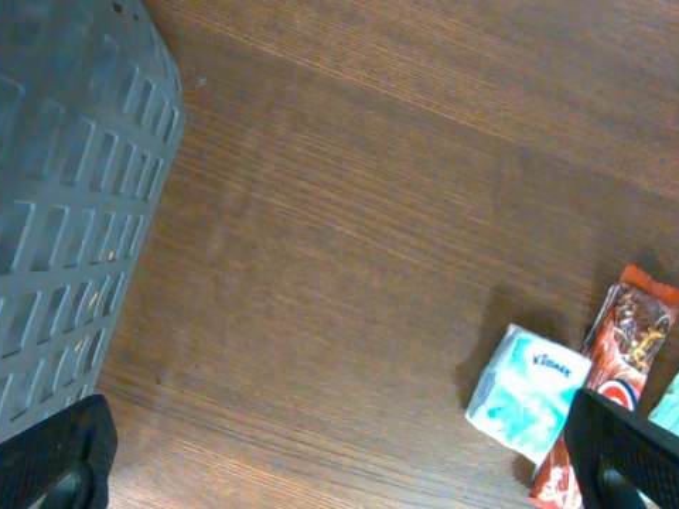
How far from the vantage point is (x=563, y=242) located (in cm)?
32.4

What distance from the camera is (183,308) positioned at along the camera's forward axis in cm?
33.0

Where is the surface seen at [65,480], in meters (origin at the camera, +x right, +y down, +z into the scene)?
(-0.050, 0.041, 0.083)

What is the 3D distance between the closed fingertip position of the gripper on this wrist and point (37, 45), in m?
0.145

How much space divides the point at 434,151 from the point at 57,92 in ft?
0.774

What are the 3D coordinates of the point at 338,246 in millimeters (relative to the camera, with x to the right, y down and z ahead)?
(0, -6, 328)

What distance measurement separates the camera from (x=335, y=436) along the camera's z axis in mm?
328

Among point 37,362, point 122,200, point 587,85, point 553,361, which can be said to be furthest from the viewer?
point 587,85

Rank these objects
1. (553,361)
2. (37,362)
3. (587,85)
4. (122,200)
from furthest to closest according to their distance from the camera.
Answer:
(587,85) > (553,361) > (122,200) > (37,362)

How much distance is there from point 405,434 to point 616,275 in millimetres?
188

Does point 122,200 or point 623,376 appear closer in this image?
point 122,200

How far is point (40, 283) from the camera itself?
0.189m

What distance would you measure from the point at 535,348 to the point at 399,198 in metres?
0.135

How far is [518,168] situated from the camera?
1.066 feet

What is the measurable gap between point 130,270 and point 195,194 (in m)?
0.069

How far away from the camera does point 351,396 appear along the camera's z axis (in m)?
0.327

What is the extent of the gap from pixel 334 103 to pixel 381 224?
3.63 inches

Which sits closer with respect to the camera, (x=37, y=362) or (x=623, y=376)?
(x=37, y=362)

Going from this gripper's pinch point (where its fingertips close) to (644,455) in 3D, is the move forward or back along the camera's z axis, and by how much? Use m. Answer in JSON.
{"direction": "back", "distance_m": 0.025}

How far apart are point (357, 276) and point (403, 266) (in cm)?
3.4

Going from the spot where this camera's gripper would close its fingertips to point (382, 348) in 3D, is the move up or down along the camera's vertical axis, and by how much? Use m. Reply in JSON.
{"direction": "down", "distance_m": 0.033}

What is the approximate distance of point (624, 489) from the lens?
0.250 ft

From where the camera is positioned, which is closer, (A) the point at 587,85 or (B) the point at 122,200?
(B) the point at 122,200

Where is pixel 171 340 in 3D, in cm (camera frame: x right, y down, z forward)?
(-12.0, 6.2, 33.1)

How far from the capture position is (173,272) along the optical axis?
1.084 feet

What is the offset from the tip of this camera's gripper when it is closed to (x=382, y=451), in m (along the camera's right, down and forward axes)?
(0.031, 0.107, 0.232)

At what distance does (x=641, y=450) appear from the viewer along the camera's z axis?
0.071 meters
